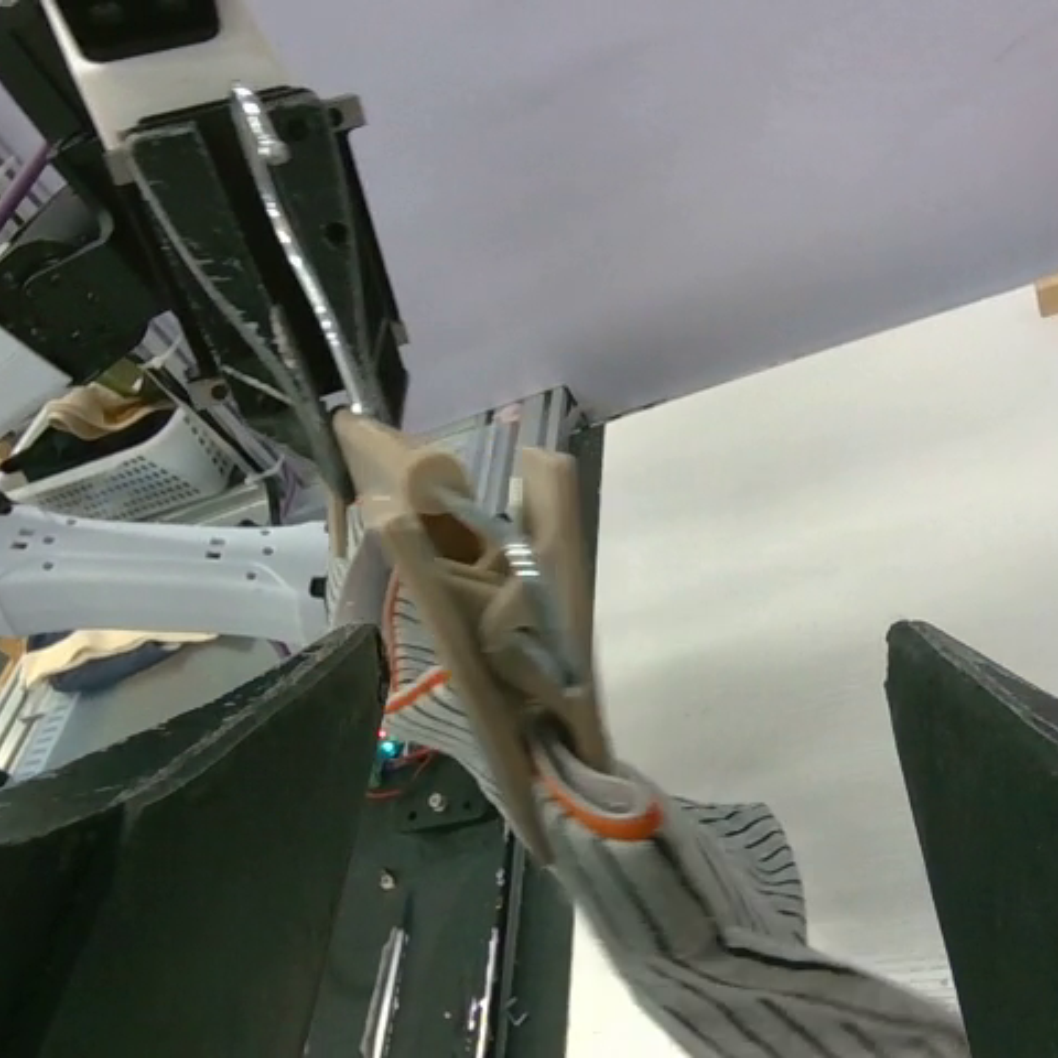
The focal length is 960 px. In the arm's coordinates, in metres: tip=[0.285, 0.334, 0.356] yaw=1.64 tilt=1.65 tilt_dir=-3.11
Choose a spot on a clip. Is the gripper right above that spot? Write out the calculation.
Clip: pixel (494, 585)
Going straight down, the gripper lands at: (631, 639)
Offset right in the picture ≈ -0.005 m
Offset up in the picture ≈ -0.015 m (measured in the arm's xy plane; from this camera angle, the point appears above the landing spot)
Picture right, in the arm's axes = (cos(yaw), sin(yaw)) = (cos(1.64), sin(1.64)) = (-0.069, 0.998)
Picture up, in the arm's axes = (-sin(yaw), cos(yaw)) = (-0.998, -0.069)
Move = offset right × picture right + offset up × picture up = -0.005 × (-0.069, 0.998) + (-0.015) × (-0.998, -0.069) = (0.015, -0.004) m
Goal = tip + move = (0.285, 0.334) + (0.015, -0.004) = (0.300, 0.330) m
Distance to move = √(0.015² + (-0.004)²) = 0.016 m
Lined up (within 0.02 m)? 0.016 < 0.02, so yes
